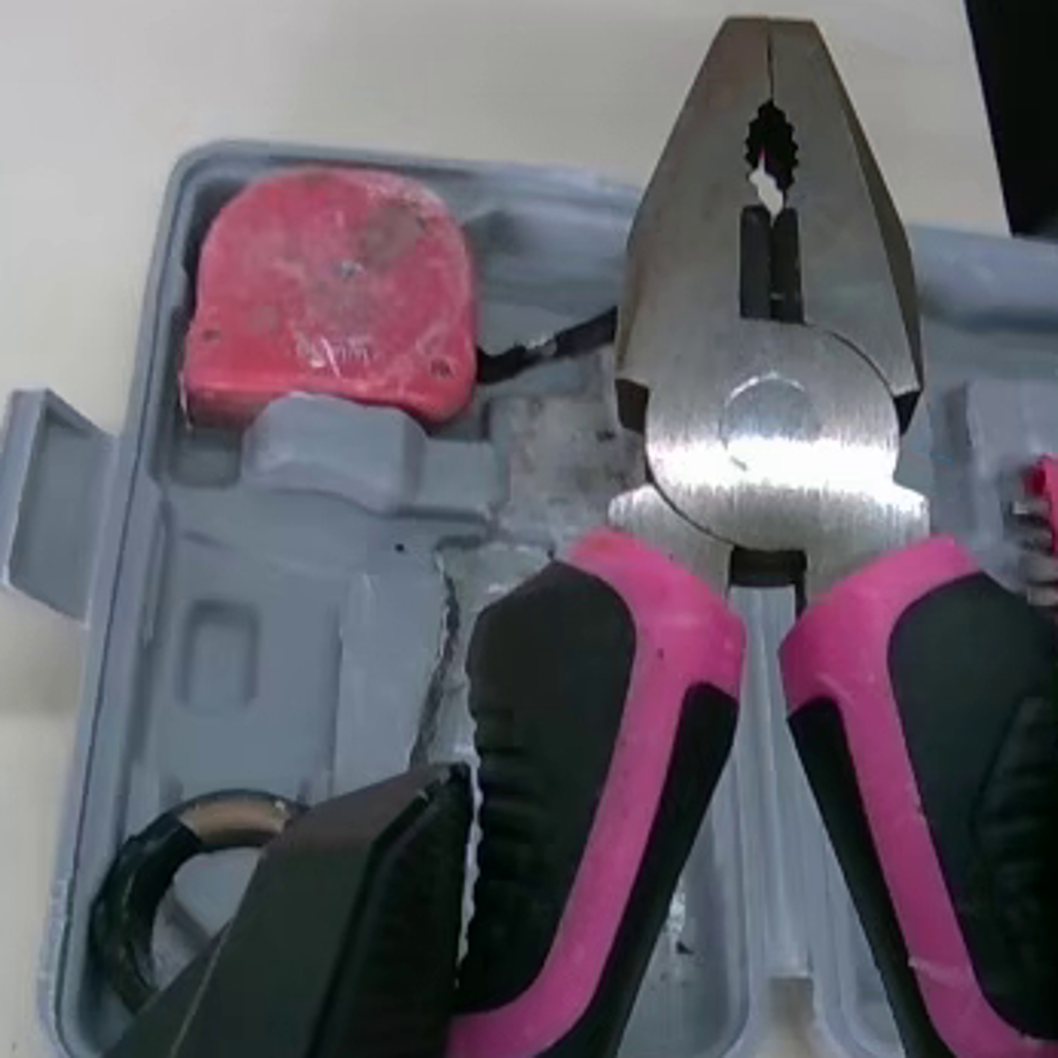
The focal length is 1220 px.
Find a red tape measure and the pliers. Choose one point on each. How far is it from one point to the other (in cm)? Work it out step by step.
Red tape measure: at (316, 285), depth ≈ 25.5 cm
Pliers: at (753, 481), depth ≈ 10.5 cm
Gap in the image plane ≈ 10.6 cm
Depth gap = 25.5 - 10.5 = 15.0 cm
Distance = √(gap in the image plane² + depth gap²) = √(10.6² + 15.0²) = 18.4 cm
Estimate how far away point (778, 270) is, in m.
0.12
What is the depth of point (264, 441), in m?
0.25
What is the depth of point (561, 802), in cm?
9.2
